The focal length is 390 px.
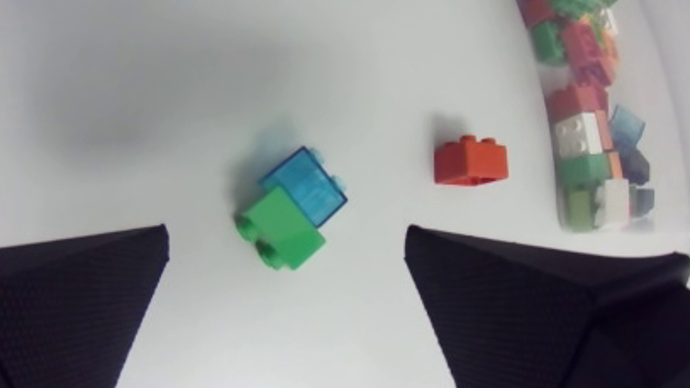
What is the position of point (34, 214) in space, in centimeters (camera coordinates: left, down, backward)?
(14.6, 1.6, -14.1)

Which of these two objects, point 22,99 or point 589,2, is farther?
point 589,2

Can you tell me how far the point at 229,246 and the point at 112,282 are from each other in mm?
108

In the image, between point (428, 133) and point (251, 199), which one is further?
point (428, 133)

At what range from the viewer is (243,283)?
17.8cm

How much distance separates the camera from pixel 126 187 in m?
0.161

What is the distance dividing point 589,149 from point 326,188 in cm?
20.0

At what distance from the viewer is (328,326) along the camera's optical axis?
0.192m

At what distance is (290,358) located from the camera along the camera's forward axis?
0.183m

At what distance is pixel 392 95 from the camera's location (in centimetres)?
22.1

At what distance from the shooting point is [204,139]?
177mm

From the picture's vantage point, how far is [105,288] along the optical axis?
0.067m

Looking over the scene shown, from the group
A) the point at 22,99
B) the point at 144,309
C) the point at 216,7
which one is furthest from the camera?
the point at 216,7

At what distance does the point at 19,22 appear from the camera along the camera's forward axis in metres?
0.140

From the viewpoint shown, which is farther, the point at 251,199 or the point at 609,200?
the point at 609,200

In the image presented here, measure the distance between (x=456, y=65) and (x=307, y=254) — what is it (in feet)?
0.547

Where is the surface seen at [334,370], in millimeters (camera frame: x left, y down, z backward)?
(3, 94, -191)

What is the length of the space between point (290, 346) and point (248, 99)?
0.128 meters

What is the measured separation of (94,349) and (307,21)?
19.8 centimetres

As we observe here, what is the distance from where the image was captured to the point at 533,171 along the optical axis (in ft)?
0.858

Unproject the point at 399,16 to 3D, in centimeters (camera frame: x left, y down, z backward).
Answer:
(-3.8, -11.4, -23.1)

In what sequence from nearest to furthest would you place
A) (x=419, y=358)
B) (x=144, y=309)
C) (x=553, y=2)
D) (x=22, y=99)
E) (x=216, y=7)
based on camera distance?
(x=144, y=309) < (x=22, y=99) < (x=216, y=7) < (x=419, y=358) < (x=553, y=2)

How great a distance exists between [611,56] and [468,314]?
231 millimetres
